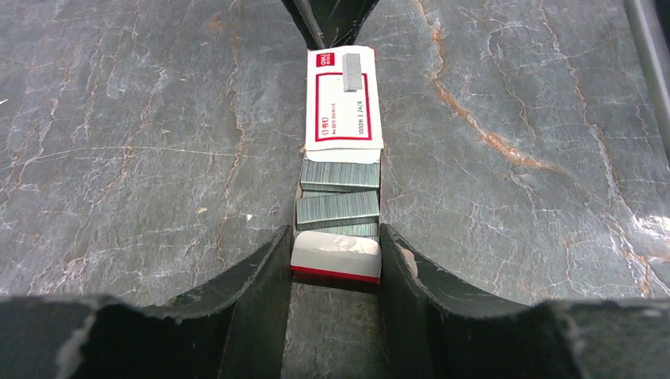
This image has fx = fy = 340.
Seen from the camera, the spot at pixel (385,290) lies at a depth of 122 mm.
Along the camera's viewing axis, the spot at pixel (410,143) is 177 mm out.
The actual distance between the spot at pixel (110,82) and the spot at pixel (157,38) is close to 44 mm.
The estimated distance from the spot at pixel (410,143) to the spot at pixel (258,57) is 112 mm.
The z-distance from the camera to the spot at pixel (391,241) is 119 mm.
